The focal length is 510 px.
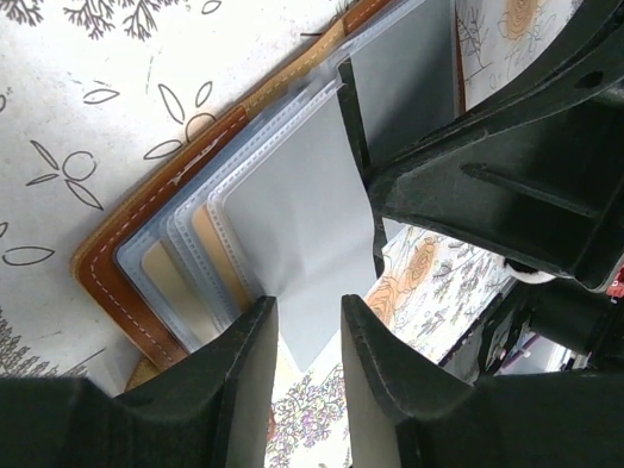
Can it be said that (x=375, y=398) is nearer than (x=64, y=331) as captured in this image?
Yes

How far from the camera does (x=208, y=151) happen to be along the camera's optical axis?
0.13 meters

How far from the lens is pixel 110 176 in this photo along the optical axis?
112 mm

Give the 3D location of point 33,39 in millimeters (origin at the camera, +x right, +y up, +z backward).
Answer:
(-49, 34, -90)

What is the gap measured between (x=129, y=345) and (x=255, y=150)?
0.199 ft

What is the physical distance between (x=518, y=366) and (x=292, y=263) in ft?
1.34

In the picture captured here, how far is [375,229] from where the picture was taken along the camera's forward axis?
186 millimetres

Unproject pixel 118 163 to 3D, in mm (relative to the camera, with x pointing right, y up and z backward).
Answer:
(-42, 15, -112)

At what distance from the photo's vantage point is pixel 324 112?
0.478 ft

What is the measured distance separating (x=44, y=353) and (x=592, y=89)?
0.17 m

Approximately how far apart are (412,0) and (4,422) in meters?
0.16

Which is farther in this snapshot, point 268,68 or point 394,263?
point 394,263

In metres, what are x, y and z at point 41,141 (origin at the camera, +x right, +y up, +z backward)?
(-0.052, 0.018, -0.098)

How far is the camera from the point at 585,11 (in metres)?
0.18

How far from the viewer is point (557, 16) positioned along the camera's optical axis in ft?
0.95

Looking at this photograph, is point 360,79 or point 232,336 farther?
point 360,79

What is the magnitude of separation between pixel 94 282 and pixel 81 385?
0.289 ft

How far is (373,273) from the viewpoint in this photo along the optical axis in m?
0.20

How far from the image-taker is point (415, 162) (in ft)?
0.54

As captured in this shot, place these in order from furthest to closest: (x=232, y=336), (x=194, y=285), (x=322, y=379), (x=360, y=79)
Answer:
(x=322, y=379) → (x=360, y=79) → (x=194, y=285) → (x=232, y=336)

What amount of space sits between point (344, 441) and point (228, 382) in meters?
0.21

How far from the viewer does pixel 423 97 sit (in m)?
0.18

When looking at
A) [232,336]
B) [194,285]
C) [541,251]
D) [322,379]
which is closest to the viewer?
[232,336]
